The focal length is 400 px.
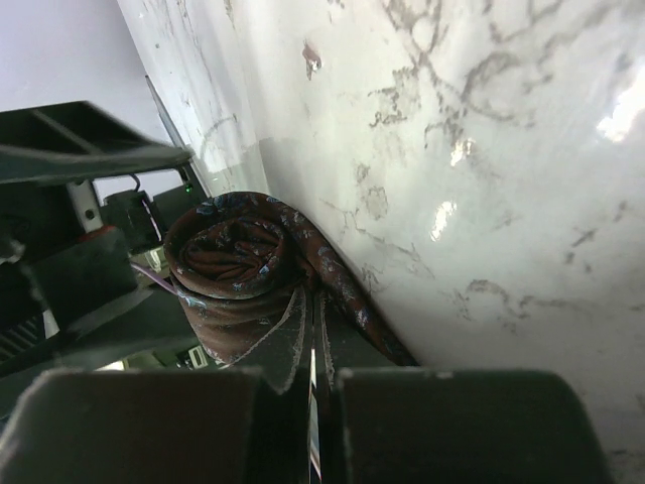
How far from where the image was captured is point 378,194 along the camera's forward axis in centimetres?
8.5

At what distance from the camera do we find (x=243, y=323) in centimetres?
14.1

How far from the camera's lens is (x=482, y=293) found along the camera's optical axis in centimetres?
6.6

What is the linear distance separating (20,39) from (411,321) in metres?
0.778

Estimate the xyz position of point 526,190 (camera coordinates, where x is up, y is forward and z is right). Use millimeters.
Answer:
(7, 49, 26)

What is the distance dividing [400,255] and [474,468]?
0.060 m

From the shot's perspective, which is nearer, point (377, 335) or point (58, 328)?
point (377, 335)

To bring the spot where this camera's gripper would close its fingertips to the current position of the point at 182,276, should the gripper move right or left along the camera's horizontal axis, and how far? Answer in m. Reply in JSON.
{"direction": "left", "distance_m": 0.047}

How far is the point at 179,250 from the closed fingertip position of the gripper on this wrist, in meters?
0.055

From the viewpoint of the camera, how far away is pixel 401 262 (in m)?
0.088

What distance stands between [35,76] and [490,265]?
2.682 ft

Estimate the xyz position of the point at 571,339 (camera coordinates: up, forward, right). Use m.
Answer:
(-0.013, 0.052, 0.033)

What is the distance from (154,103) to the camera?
774 mm

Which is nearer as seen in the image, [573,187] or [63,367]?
[573,187]

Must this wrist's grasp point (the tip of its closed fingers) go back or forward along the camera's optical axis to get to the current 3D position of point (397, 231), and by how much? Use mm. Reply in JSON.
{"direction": "back", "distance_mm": 65}

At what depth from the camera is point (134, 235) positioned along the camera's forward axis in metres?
0.527

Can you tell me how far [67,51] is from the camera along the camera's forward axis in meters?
0.642

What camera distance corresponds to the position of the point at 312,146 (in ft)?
0.355

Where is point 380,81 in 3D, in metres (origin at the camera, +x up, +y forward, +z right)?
(0.028, 0.067, 0.010)

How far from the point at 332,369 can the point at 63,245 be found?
195mm

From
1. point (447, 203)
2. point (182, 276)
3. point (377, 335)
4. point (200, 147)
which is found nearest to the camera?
point (447, 203)

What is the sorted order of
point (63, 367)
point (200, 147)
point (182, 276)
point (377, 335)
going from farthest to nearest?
1. point (200, 147)
2. point (63, 367)
3. point (182, 276)
4. point (377, 335)

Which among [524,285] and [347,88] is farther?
[347,88]

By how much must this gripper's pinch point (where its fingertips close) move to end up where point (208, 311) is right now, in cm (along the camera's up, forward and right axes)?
(-0.4, -0.7, -3.9)

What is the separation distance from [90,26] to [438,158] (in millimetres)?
771

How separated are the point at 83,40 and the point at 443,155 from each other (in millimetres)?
780

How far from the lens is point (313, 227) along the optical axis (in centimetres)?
13.7
